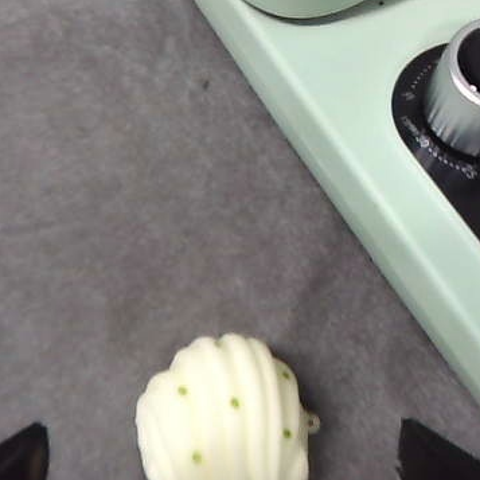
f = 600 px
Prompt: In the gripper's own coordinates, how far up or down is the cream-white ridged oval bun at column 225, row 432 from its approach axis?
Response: down by 0.8 inches

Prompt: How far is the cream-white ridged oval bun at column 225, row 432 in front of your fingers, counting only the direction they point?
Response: around 1.4 inches

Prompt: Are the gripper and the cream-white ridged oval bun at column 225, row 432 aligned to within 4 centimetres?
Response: yes

